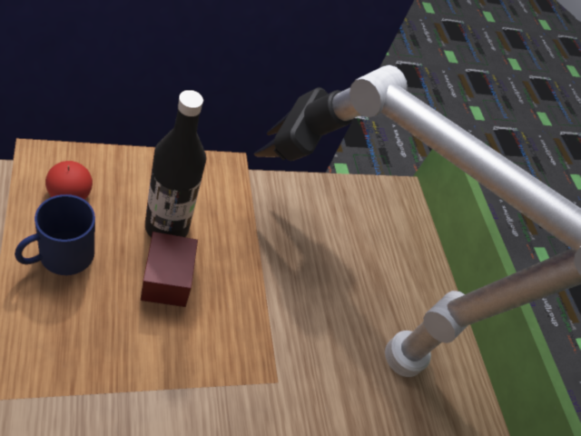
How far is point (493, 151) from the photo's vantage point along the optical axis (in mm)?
690

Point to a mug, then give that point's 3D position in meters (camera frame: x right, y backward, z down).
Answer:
(62,225), at (-0.361, -0.918, 0.012)

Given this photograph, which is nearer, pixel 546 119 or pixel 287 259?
pixel 287 259

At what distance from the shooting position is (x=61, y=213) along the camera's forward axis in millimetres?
892

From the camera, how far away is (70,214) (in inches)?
35.38

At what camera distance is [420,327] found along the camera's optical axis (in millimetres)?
891

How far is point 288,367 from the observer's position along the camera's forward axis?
0.910 m

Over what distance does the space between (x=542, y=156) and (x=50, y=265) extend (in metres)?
2.106

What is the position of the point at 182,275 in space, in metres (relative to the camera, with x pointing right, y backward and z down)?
(-0.162, -0.876, 0.087)

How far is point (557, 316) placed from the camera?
1.941 metres

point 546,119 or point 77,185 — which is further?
point 546,119

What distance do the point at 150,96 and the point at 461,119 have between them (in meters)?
1.453

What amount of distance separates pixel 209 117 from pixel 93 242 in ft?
2.234

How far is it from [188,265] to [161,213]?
0.095 meters

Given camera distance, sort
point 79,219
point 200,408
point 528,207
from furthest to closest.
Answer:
point 79,219, point 200,408, point 528,207

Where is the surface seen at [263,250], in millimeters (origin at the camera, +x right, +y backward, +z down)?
(-47, -1022, 57)

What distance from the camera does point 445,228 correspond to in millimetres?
1132

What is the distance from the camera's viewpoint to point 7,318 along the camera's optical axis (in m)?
0.835
